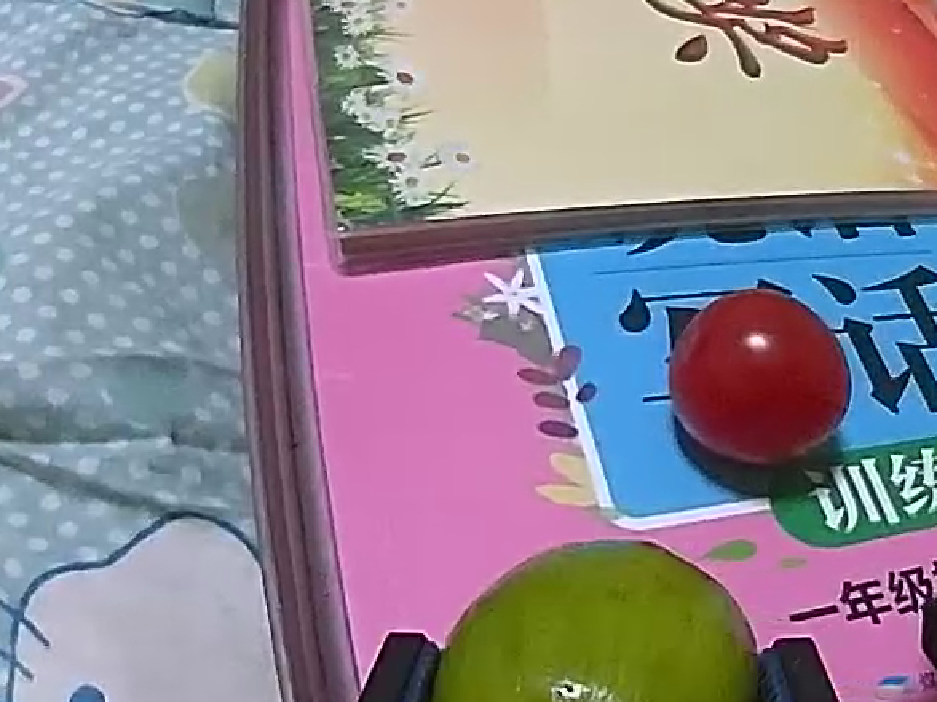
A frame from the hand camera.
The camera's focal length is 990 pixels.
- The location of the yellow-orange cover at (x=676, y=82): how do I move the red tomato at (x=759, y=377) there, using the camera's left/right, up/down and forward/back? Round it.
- 1 cm left / 8 cm up / 7 cm forward
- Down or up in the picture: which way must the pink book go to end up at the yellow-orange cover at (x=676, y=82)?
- up
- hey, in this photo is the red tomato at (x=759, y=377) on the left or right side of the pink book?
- right
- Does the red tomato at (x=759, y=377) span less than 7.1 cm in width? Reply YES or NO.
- YES
